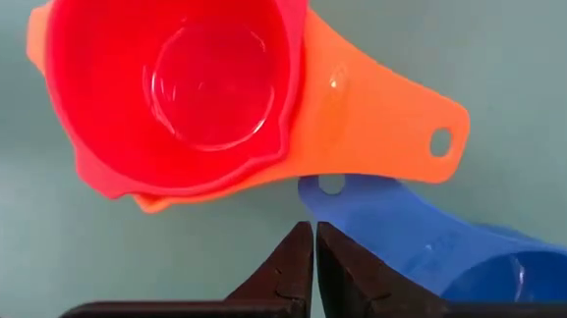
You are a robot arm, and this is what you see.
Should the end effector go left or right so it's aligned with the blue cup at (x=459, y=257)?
Right.
